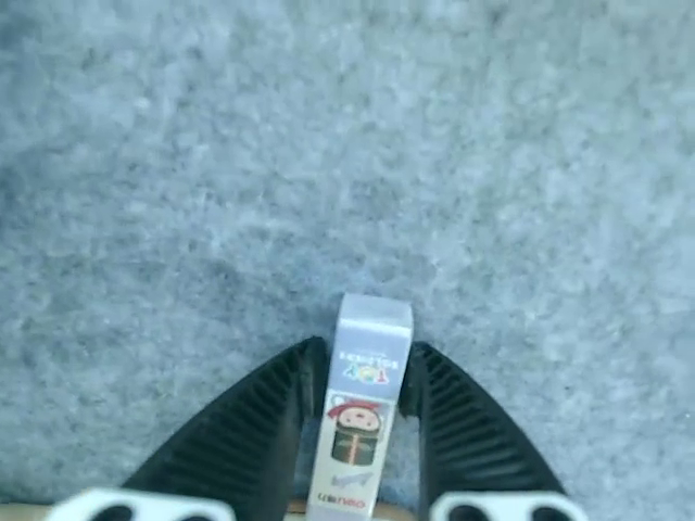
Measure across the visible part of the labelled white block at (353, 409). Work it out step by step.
Real size ≈ 1.5 cm
Edges: (325, 405), (394, 416)
Size in pixels = √((394 - 325)² + (416 - 405)²) = 70 px
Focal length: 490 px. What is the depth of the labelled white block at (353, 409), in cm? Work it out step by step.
Depth = focal length × real size / size in pixels = 490 × 1.5 / 70 = 10.5 cm
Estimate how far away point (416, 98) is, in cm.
9.9
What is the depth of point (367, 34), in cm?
9.5
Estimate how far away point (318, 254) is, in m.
0.110
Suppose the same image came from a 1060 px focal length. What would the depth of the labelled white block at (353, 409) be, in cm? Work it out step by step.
Depth = focal length × real size / size in pixels = 1060 × 1.5 / 70 = 22.7 cm
